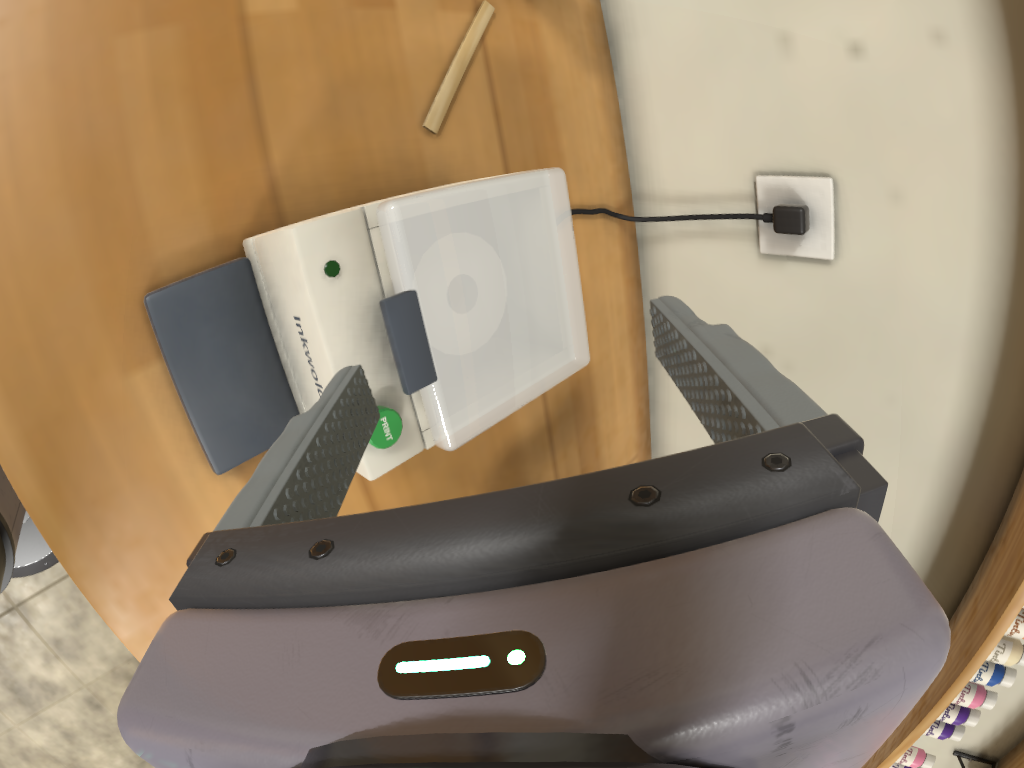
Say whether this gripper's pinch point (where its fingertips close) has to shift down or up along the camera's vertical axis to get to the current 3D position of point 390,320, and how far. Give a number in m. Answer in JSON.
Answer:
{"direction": "up", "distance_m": 0.021}

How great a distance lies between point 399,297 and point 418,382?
44 mm

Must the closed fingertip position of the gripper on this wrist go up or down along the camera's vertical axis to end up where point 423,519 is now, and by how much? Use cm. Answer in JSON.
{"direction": "down", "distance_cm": 3.0}

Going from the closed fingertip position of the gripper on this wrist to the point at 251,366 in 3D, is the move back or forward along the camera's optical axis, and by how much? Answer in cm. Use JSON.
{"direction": "forward", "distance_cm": 8.8}

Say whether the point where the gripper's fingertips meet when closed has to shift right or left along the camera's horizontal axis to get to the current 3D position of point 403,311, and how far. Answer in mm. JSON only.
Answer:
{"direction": "left", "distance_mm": 51}

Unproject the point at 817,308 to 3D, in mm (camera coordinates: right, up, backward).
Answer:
(326, 80, -456)

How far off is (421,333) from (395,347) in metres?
0.016

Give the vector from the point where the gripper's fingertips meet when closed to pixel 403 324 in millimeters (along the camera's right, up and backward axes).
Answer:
(-51, 20, -48)

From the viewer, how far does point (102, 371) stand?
220mm

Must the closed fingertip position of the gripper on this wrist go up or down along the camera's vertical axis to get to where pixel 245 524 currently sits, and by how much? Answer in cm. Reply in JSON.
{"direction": "down", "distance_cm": 4.2}

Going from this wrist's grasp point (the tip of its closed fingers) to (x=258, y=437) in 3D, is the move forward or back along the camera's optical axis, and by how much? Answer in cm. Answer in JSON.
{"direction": "forward", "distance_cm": 9.8}

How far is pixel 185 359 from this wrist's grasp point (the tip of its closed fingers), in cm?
19.5

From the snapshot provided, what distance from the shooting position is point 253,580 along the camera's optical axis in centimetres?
6.7

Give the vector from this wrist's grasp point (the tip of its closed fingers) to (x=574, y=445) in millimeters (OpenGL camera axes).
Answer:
(73, -79, -377)

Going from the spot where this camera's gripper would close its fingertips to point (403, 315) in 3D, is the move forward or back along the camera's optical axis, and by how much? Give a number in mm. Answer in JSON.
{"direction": "forward", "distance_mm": 47}

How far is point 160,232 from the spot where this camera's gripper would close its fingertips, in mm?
225

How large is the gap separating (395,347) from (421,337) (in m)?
0.015

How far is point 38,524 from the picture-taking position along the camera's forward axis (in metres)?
0.195

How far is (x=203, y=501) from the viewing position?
0.279 m

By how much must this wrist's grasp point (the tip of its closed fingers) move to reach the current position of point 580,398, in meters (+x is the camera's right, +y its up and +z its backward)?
(0.078, -0.025, -0.368)
